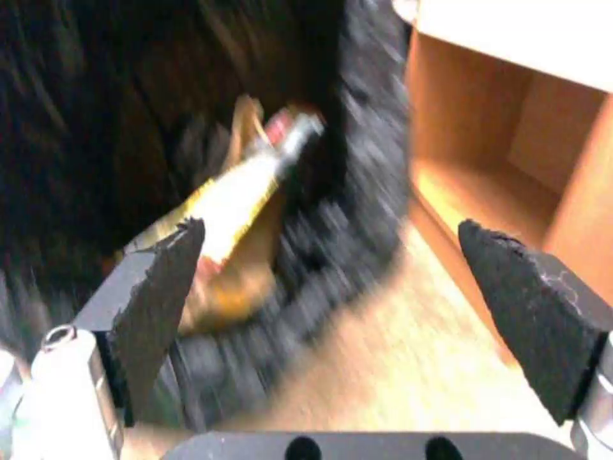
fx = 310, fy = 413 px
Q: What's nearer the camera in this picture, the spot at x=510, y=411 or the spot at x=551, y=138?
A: spot at x=510, y=411
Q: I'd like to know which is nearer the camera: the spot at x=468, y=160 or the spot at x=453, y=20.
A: spot at x=453, y=20
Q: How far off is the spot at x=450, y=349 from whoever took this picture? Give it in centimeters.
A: 44.3
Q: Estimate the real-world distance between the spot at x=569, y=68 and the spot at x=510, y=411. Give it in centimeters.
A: 30.5
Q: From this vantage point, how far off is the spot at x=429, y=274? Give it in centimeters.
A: 55.2
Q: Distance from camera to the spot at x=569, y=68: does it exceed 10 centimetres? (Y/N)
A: Y.
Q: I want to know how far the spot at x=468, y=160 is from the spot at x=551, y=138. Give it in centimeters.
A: 16.8
